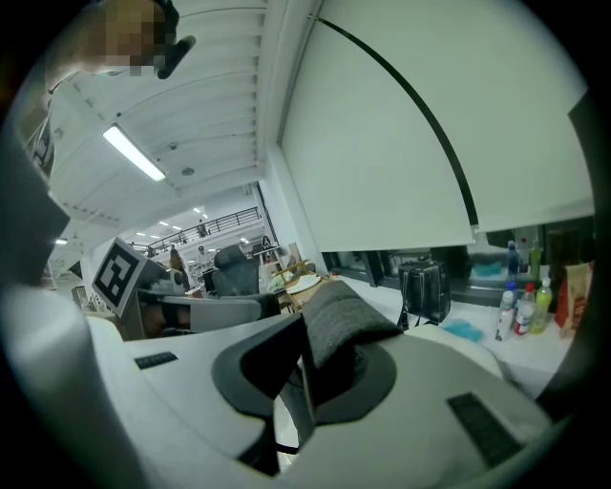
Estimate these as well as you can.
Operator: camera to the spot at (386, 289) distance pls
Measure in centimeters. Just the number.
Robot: 103.4
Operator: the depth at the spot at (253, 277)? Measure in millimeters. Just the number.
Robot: 1216
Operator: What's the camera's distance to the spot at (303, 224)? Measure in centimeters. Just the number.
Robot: 195.3
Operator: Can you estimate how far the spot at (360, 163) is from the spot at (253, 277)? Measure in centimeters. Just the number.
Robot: 120.7
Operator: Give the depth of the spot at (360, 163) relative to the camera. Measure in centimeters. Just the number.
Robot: 80.4
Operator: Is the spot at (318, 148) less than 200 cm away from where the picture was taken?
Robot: Yes
